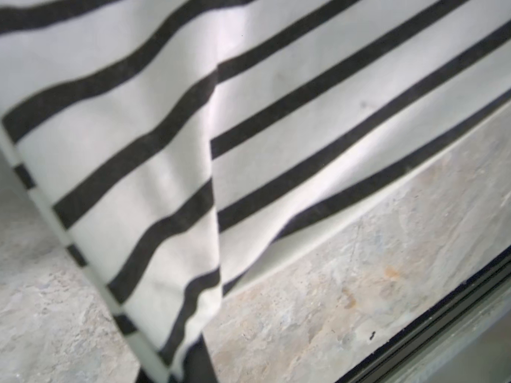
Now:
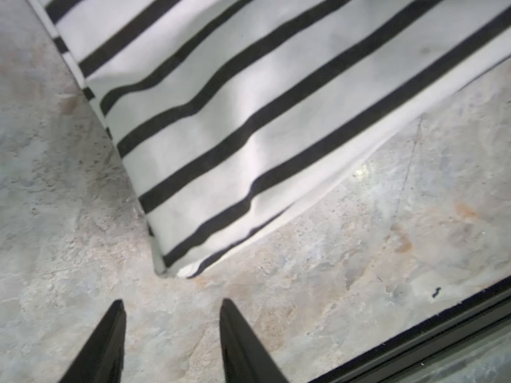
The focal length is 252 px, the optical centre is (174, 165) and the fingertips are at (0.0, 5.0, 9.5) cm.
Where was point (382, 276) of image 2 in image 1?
[335, 328]
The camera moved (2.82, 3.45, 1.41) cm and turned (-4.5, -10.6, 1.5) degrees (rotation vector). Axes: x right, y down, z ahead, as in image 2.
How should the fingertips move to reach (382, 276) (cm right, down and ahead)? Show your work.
Match in image 1: (335, 328)
Lens distortion: small, but non-square pixels can throw off triangulation
Depth ≈ 17.3 cm
Right of the camera ≈ 14.4 cm
Down from the camera ≈ 7.2 cm
Offset = (right, down, depth) − fingertips = (14.4, 7.2, 17.3) − (0.0, 5.0, 9.5) = (14.4, 2.2, 7.8) cm
Would the fingertips close on that exact spot? no
